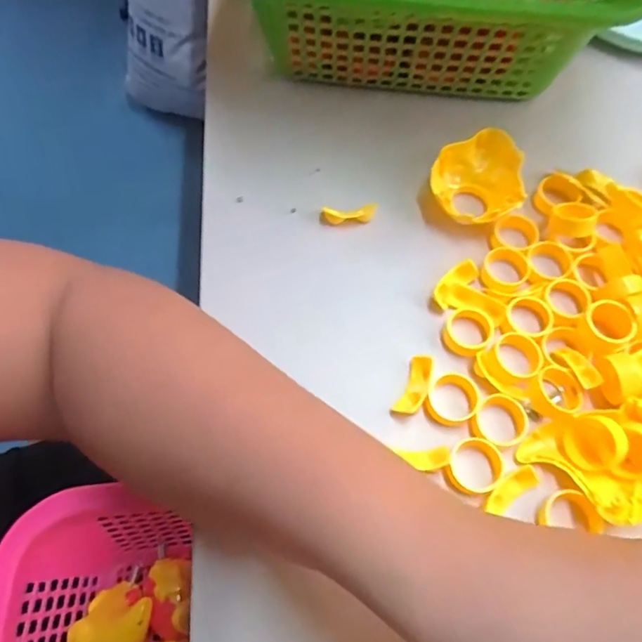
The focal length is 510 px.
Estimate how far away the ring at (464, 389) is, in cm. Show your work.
Opposite edges: (424, 402), (478, 402)
Physical size ≈ 2.8 cm
Size in pixels = 478 - 424 = 54 px
Distance from the camera = focal length × physical size / size in pixels = 510 × 2.8 / 54 = 26.4 cm
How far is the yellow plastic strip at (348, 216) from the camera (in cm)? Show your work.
Opposite edges: (319, 217), (374, 213)
Physical size ≈ 3.4 cm
Size in pixels = √((374 - 319)² + (217 - 213)²) = 55 px
Distance from the camera = focal length × physical size / size in pixels = 510 × 3.4 / 55 = 31.5 cm
